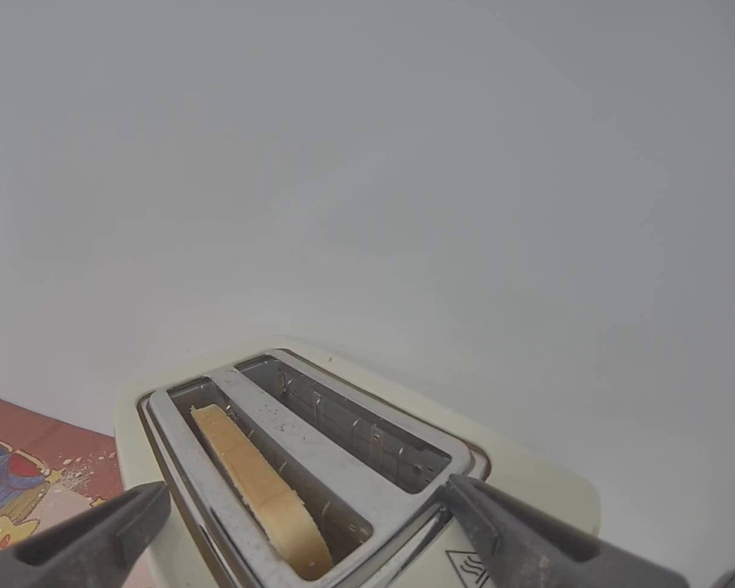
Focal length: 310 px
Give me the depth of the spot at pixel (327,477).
The camera is 3.5 in from the spot at pixel (327,477).
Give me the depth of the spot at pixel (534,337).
The camera is 8.1 in from the spot at pixel (534,337).
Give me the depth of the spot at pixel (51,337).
The camera is 9.9 in from the spot at pixel (51,337).
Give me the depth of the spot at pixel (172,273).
The camera is 8.7 in from the spot at pixel (172,273).
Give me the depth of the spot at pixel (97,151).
The camera is 7.8 in from the spot at pixel (97,151).
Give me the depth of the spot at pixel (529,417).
The camera is 9.1 in from the spot at pixel (529,417).
